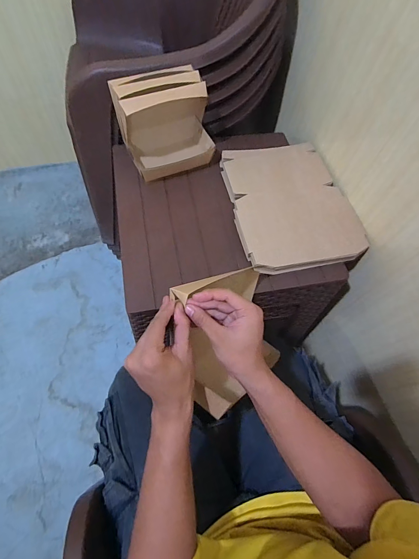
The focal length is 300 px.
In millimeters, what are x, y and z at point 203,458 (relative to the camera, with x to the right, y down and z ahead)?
(-12, 337, 568)

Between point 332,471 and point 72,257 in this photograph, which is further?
point 72,257

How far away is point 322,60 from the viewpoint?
68.3 cm

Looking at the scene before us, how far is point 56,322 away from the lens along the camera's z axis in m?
1.130

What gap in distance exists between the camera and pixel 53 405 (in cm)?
99.9

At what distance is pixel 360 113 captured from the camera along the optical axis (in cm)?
60.4

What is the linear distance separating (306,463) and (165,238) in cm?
45.4

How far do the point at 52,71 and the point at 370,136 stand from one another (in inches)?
45.69

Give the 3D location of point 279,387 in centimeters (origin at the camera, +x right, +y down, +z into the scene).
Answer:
(9.1, 14.0, 39.3)

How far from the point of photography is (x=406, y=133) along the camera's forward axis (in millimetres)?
517

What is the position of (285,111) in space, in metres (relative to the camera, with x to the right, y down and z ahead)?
(0.219, -0.483, 0.872)

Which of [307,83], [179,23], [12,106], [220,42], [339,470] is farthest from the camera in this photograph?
[12,106]

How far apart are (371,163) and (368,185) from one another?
0.042 meters

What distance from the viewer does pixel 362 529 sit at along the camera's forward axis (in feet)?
1.148

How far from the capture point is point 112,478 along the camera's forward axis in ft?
1.662

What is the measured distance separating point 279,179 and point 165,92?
0.305m

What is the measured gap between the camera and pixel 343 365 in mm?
814

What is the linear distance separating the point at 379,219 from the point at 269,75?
0.470 metres

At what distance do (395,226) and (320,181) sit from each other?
0.685 ft

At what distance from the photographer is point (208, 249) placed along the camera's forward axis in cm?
62.0

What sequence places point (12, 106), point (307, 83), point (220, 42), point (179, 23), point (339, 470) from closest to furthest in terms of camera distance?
point (339, 470) → point (220, 42) → point (307, 83) → point (179, 23) → point (12, 106)

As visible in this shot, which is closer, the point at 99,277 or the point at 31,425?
the point at 31,425

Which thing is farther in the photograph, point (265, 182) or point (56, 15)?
point (56, 15)
